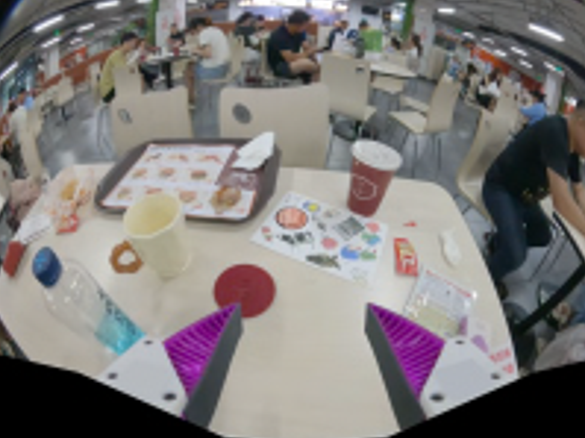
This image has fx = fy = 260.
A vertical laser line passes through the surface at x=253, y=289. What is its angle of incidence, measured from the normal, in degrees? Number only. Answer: 1
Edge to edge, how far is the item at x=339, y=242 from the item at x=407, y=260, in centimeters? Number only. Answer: 1.6
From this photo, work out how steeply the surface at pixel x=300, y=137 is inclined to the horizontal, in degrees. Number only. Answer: 80
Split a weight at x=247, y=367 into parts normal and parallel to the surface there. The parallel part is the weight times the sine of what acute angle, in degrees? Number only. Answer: 0
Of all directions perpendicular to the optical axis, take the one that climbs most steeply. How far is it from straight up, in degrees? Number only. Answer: 45
